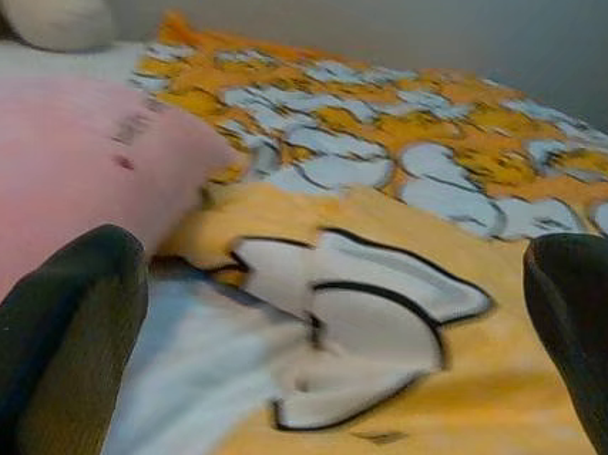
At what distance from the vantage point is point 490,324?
312 mm

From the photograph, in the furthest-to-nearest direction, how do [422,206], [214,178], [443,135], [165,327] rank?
[443,135] → [422,206] → [214,178] → [165,327]

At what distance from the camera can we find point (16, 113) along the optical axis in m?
0.335

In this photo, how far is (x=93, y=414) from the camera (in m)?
0.078

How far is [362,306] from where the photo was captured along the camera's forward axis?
0.336 metres

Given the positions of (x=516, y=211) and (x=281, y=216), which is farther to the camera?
(x=516, y=211)

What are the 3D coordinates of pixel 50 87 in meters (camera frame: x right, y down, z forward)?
(-0.176, -0.097, 0.393)

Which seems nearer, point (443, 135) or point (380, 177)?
point (380, 177)

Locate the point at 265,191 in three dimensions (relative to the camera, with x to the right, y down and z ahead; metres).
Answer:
(-0.033, -0.031, 0.498)

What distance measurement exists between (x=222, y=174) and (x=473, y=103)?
0.678m

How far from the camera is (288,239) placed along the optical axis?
1.312 ft

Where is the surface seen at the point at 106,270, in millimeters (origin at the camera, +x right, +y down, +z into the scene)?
(-29, 6, 84)

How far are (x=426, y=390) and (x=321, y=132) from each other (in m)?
0.530

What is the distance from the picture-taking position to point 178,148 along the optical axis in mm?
406

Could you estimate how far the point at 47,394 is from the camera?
6.4cm

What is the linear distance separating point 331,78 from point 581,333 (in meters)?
1.029

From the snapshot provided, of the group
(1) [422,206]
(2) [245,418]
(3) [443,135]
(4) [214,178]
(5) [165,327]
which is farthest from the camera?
(3) [443,135]

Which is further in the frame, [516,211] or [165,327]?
[516,211]

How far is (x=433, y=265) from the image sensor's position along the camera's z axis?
1.160ft

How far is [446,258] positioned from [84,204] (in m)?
0.216

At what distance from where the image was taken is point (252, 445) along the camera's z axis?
28.5cm

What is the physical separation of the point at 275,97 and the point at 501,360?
0.690 metres

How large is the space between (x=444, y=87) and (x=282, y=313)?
2.820 feet
